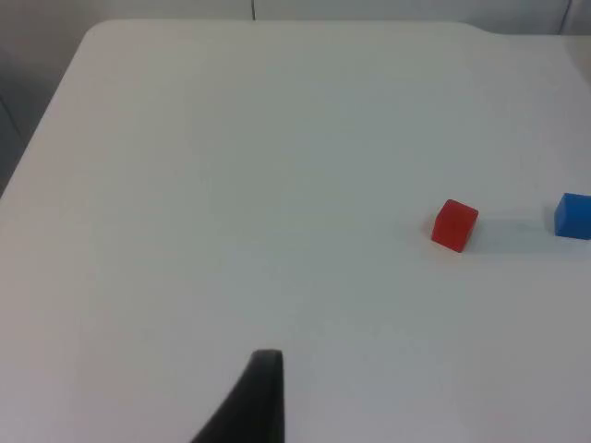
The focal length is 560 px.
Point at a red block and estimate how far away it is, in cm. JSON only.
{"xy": [454, 226], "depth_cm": 48.4}
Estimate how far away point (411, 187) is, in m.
0.551
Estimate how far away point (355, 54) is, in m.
0.703
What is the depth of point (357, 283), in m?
0.477
